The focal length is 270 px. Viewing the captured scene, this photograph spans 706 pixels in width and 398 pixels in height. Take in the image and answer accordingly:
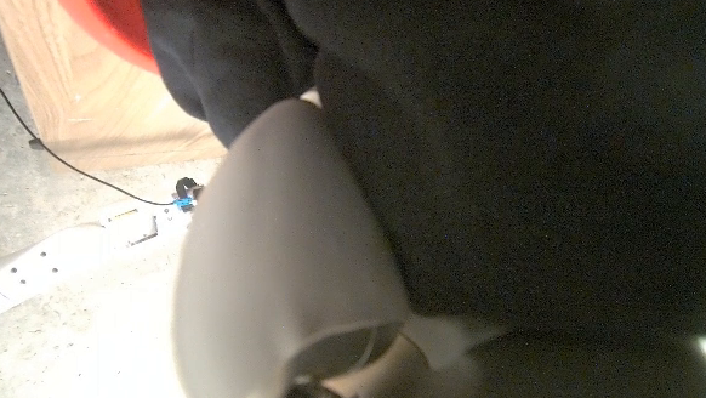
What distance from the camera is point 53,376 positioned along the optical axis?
1.882ft

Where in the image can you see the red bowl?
(125,26)

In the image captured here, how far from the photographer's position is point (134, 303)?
706mm

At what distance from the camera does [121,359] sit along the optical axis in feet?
2.170

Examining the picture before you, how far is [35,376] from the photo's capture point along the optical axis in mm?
557

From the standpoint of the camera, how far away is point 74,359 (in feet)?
1.977

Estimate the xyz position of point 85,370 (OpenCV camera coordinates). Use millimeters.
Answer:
(-646, 381, 610)

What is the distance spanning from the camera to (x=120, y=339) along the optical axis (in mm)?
670

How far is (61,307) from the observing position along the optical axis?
0.609 metres

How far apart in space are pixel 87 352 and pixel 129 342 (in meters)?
0.079

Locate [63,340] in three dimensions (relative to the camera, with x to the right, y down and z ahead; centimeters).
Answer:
(-68.4, 30.7, 59.8)

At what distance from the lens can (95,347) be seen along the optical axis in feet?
2.076
